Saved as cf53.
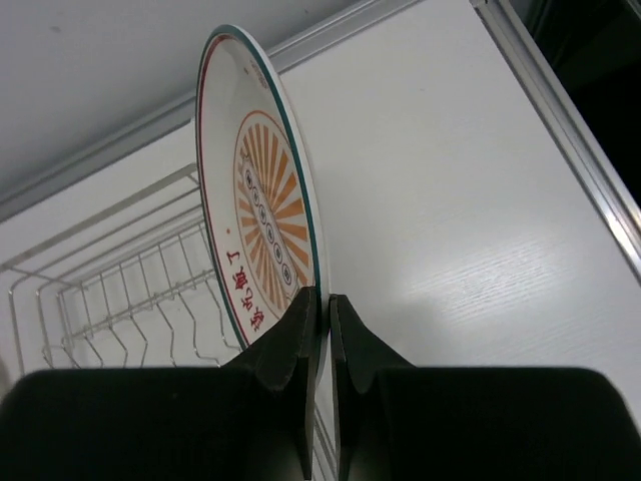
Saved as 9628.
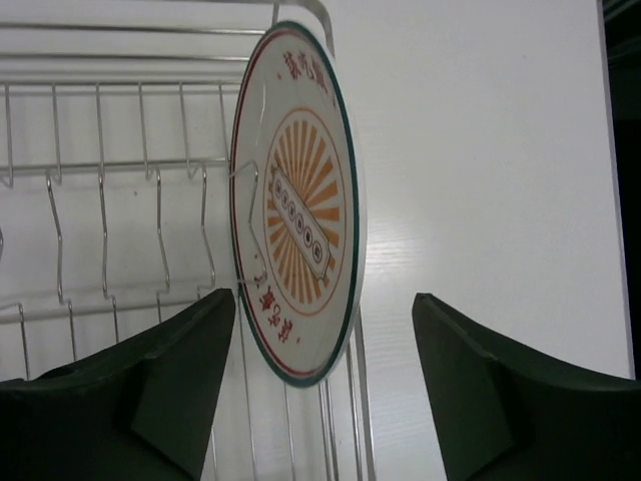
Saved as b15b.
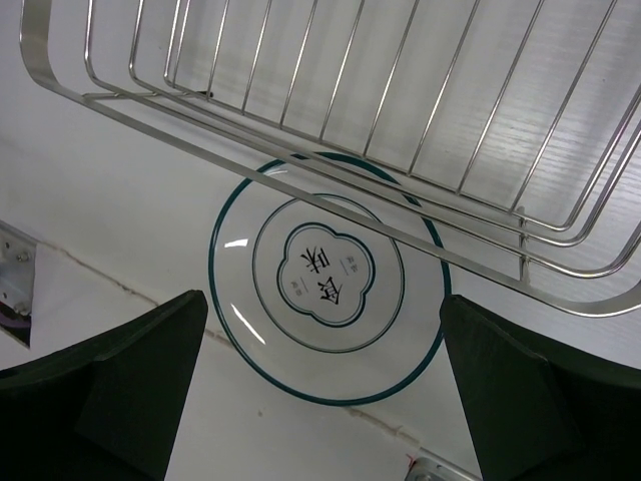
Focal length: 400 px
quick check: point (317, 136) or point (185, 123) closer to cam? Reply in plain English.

Pretty sure it's point (317, 136).

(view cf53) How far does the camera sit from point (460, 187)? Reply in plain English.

The camera is 0.439 meters from point (460, 187).

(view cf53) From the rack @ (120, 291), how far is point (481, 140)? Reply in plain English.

About 0.485 meters apart.

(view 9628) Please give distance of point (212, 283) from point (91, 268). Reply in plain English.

0.094 meters or so.

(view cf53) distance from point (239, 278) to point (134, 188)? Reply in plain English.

They're about 0.377 meters apart.

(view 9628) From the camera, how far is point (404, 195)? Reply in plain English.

0.370 meters, roughly.

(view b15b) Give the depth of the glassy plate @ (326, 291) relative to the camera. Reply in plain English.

The camera is 0.282 meters from the glassy plate @ (326, 291).

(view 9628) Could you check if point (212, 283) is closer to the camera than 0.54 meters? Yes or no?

yes

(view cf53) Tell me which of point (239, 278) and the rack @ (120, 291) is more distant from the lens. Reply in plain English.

The farther one is the rack @ (120, 291).

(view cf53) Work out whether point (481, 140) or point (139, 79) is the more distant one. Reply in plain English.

Farther: point (139, 79)

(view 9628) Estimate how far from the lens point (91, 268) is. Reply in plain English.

The camera is 0.309 meters from point (91, 268).

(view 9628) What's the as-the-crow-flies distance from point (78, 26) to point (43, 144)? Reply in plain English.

Approximately 0.100 meters.

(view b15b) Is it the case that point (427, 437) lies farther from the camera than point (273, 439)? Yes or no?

no

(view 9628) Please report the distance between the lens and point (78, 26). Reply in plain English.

Roughly 0.314 meters.

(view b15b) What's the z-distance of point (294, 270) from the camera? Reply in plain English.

Close to 0.288 meters.

